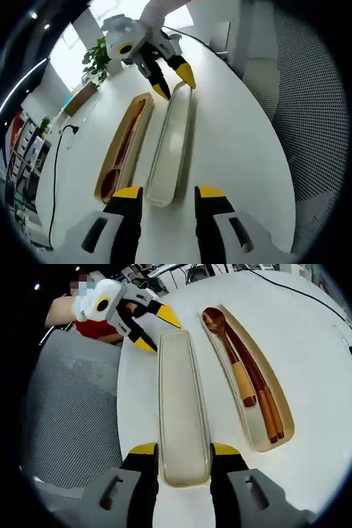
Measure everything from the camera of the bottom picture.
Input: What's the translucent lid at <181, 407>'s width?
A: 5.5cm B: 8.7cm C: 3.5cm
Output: A: 5.5cm
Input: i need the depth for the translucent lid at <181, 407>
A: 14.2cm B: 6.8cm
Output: A: 14.2cm
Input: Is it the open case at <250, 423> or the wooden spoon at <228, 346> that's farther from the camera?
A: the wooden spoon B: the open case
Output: A: the wooden spoon
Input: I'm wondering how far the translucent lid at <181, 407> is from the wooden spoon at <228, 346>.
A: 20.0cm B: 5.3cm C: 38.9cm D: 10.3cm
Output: D: 10.3cm
